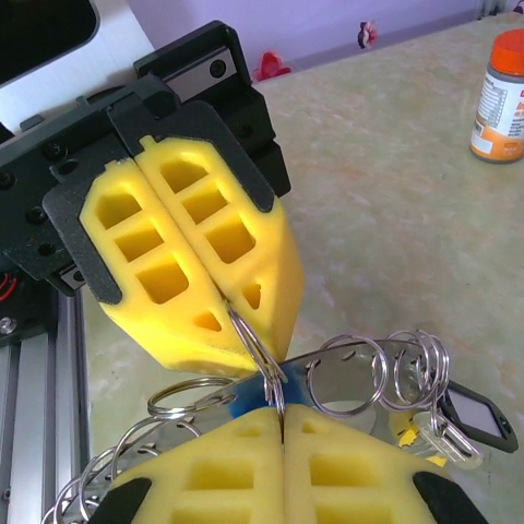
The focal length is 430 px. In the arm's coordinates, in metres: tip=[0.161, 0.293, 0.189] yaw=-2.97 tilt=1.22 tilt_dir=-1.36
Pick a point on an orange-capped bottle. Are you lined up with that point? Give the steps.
Orange-capped bottle: at (511, 82)
Where the gripper would land if lowered vertically: below the image
Error right in the image ≈ 0.195 m
Error up in the image ≈ 0.323 m
Image right, in the arm's axes = (cos(yaw), sin(yaw)) = (cos(-2.97), sin(-2.97)) = (-0.985, -0.171)
Image up, in the arm's axes = (-sin(yaw), cos(yaw)) = (0.171, -0.985)
Move = error right · image right + error up · image up = 0.195 · (-0.985, -0.171) + 0.323 · (0.171, -0.985) = (-0.137, -0.352) m
Target = tip + move = (0.161, 0.293) + (-0.137, -0.352) = (0.024, -0.059) m
Length of the move = √((-0.137)² + (-0.352)²) = 0.378 m
Lined up (within 0.02 m)? 0.378 ≥ 0.02, so no
